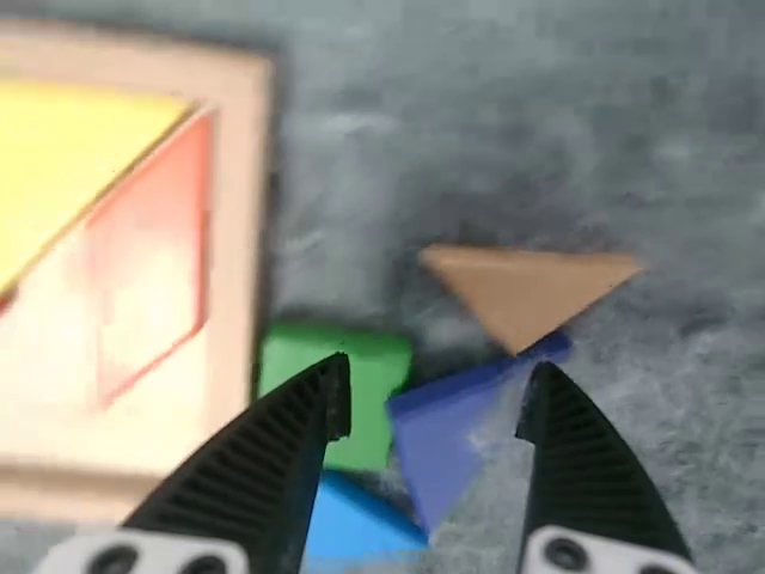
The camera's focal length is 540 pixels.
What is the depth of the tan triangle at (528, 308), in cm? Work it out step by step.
Actual size ≈ 2.4 cm
Opposite edges: (526, 348), (531, 250)
Size in pixels = √((531 - 526)² + (348 - 250)²) = 98 px
Depth = focal length × actual size / size in pixels = 540 × 2.4 / 98 = 13.2 cm
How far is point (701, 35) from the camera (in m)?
0.11
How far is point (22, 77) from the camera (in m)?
0.11
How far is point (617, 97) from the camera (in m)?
0.12
